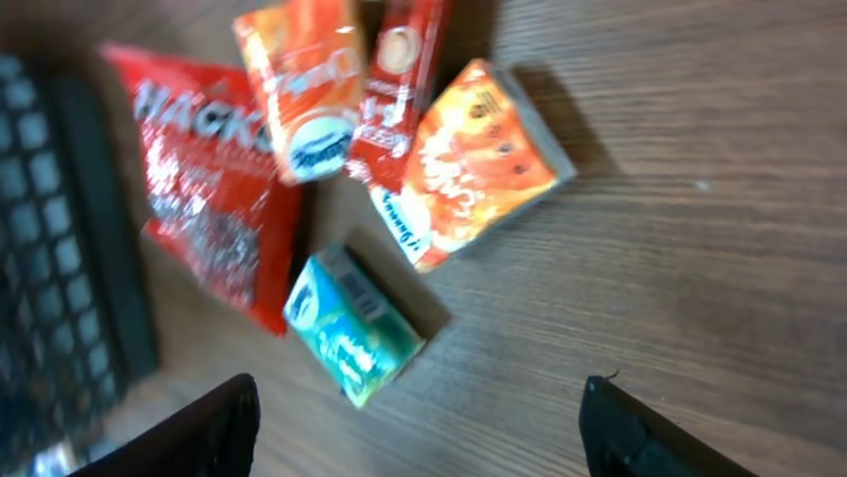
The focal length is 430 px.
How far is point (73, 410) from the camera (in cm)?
39.6
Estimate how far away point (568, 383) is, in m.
0.19
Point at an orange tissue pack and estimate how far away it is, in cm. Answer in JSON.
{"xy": [479, 167], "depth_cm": 14.9}
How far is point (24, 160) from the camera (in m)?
0.33
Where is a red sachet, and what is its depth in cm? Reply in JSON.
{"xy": [396, 80], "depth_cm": 16.3}
